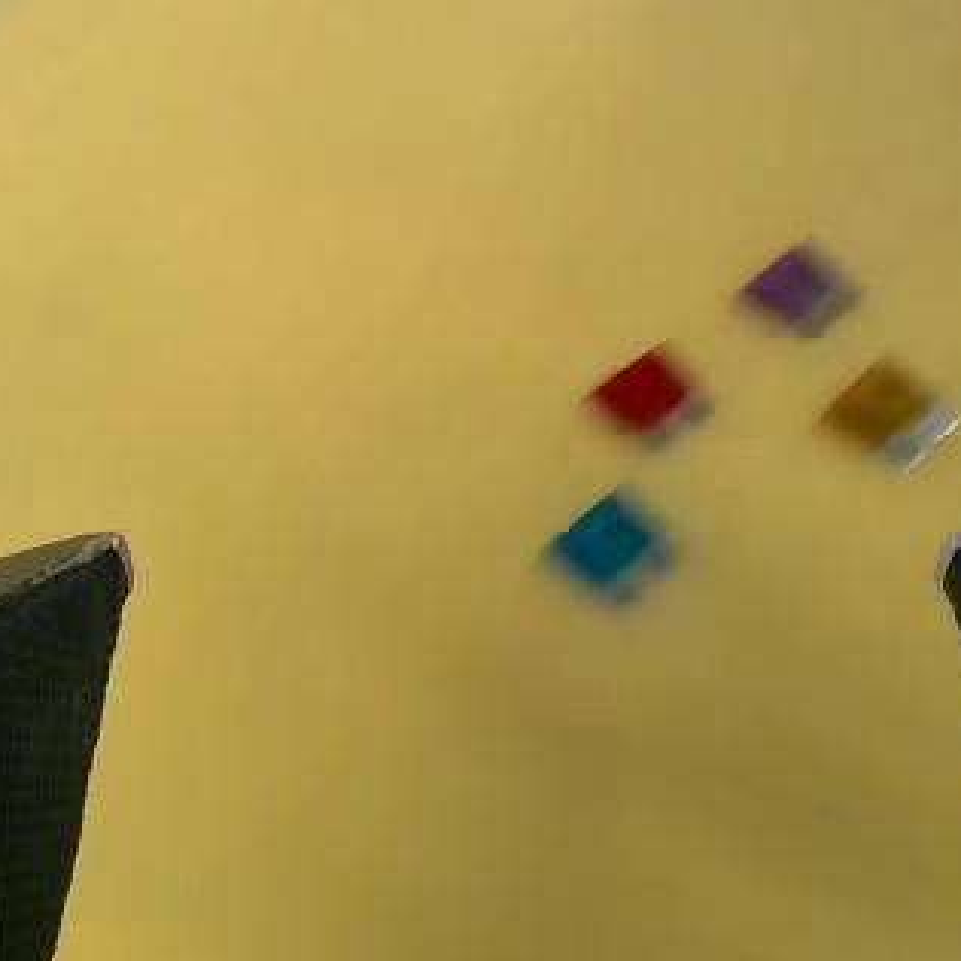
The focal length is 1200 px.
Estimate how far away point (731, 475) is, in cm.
22.3
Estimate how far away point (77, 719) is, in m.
0.09
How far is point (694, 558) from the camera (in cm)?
21.4
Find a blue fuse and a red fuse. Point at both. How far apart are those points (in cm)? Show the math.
Blue fuse: pixel (609, 551), depth ≈ 21.9 cm
Red fuse: pixel (649, 393), depth ≈ 23.6 cm
Gap in the image plane ≈ 3.2 cm
Depth gap = 23.6 - 21.9 = 1.7 cm
Total distance = sqrt(gap in the image plane^2 + depth gap^2) = sqrt(3.2^2 + 1.7^2) = 3.6 cm
